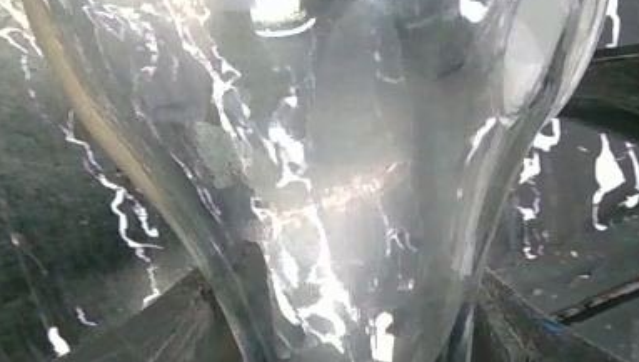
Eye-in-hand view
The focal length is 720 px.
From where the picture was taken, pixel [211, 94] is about 106 millimetres away.
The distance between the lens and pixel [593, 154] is 324 millimetres.
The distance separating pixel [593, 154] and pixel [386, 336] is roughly 237 millimetres.
